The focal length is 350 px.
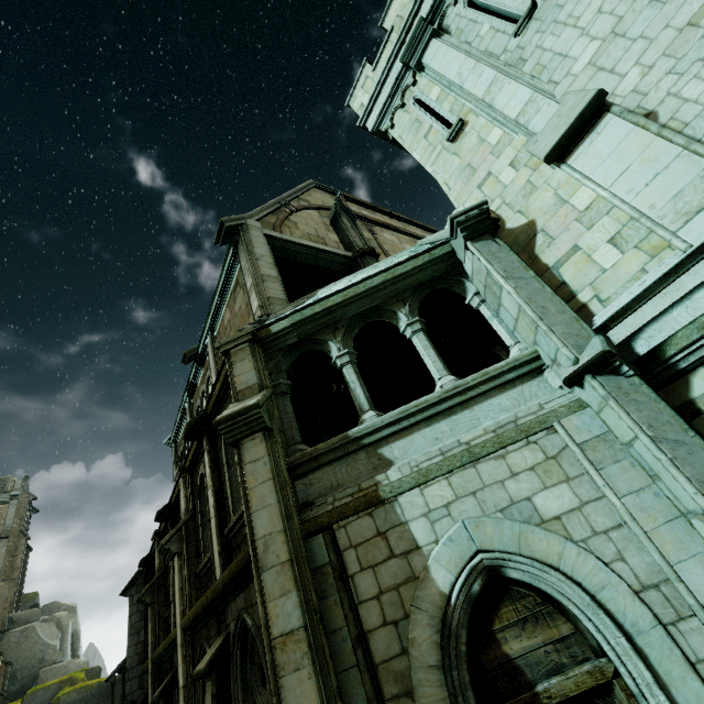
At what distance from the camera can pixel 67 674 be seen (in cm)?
3122

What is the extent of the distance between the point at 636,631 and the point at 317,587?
10.8 ft

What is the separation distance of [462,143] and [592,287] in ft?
14.9

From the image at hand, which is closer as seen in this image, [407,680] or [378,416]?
[407,680]

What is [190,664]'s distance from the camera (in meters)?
7.08

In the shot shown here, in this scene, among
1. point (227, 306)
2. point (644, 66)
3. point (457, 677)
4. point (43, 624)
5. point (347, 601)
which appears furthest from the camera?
point (43, 624)

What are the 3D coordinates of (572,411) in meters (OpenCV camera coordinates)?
(2.87, 0.78, 4.58)

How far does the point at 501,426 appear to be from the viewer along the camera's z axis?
4742 millimetres

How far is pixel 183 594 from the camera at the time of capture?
7.84 meters

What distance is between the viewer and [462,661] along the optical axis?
3.61 m

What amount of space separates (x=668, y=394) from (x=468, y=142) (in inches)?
239

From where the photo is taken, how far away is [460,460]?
4.62m

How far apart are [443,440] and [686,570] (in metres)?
2.69

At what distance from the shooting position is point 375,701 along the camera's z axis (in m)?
3.58

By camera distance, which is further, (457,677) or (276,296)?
(276,296)

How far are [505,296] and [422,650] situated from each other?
4647 millimetres

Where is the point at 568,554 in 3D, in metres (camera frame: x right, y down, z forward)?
(2.35, 2.21, 3.83)

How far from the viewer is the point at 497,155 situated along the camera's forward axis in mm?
6758

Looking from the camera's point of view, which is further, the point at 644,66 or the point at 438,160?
the point at 438,160

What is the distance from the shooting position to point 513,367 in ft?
17.0

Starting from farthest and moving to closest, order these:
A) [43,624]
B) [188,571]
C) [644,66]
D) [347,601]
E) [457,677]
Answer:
[43,624] > [188,571] > [644,66] > [347,601] > [457,677]

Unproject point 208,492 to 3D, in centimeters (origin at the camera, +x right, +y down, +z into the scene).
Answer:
(-301, 294, 738)

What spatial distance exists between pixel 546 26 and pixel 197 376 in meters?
14.8
